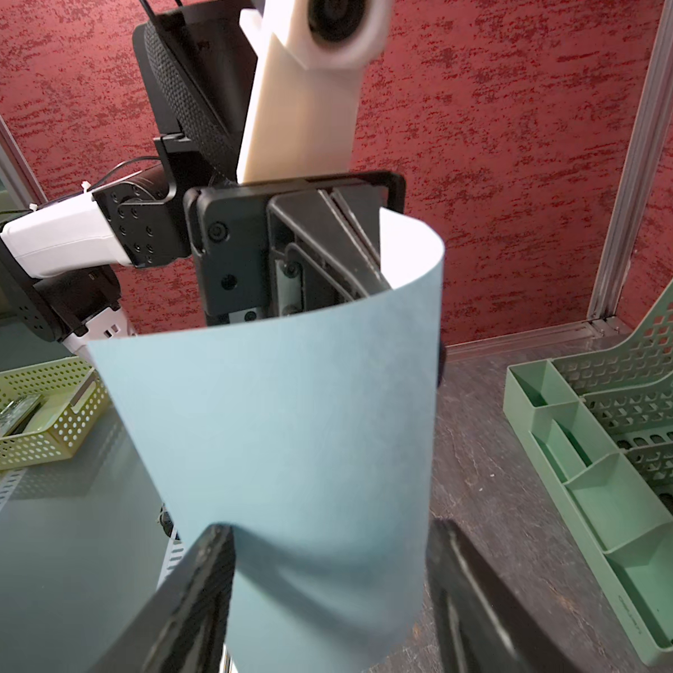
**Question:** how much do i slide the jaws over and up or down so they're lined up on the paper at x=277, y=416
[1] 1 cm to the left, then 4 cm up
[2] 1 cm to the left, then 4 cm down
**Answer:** [1] 1 cm to the left, then 4 cm up

